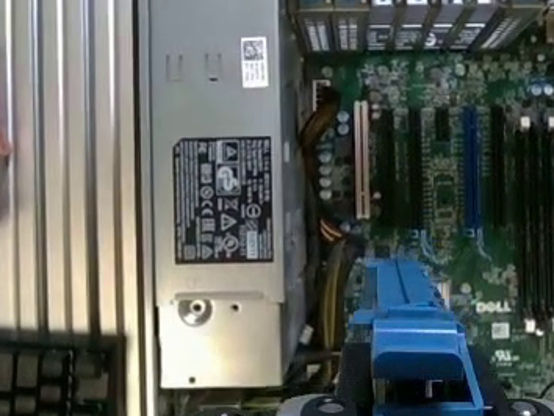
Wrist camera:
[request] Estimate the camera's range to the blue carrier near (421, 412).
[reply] Approximately 4.4 inches.
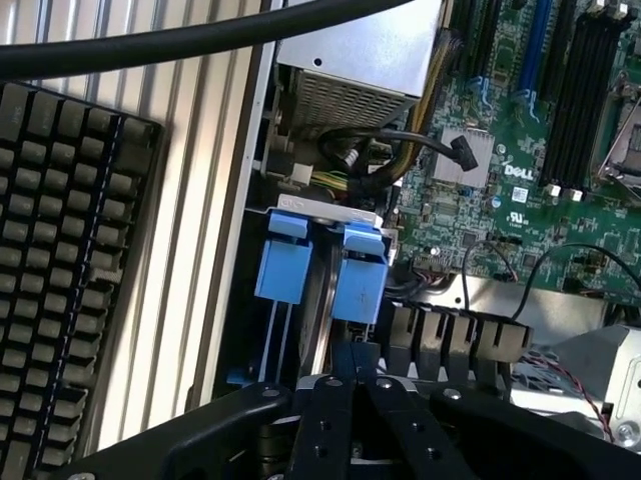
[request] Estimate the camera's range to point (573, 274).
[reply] Approximately 13.6 inches.
